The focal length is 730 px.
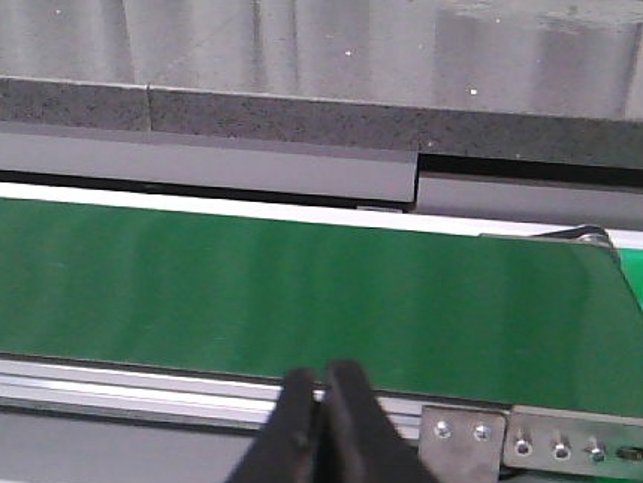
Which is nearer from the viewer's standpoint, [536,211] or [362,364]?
[362,364]

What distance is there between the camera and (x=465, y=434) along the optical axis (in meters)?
0.294

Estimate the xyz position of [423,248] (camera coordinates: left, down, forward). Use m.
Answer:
(-0.057, 0.004, 0.407)

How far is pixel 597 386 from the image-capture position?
30.4cm

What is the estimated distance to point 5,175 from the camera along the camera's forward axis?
0.649 metres

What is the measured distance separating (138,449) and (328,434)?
0.956 ft

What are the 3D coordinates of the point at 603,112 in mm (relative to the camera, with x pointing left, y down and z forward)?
(-215, -98, 558)

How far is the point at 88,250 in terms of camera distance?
397 mm

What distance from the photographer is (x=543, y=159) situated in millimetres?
562

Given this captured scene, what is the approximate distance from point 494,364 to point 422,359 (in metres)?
0.031

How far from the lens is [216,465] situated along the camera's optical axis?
0.353 m

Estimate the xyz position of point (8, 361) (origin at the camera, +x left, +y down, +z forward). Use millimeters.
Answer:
(133, 51, 316)

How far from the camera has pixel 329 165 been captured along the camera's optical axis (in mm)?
600

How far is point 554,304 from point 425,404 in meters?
0.104

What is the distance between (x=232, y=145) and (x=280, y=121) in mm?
52

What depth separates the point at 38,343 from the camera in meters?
0.323

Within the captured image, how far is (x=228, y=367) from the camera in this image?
1.022ft

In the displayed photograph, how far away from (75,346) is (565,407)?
0.207 metres

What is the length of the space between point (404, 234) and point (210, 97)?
0.758 ft

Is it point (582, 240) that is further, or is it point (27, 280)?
point (582, 240)

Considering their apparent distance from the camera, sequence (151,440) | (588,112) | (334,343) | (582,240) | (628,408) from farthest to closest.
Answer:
(588,112) → (582,240) → (151,440) → (334,343) → (628,408)

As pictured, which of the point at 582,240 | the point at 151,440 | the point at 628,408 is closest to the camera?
the point at 628,408

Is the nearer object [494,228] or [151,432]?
[151,432]
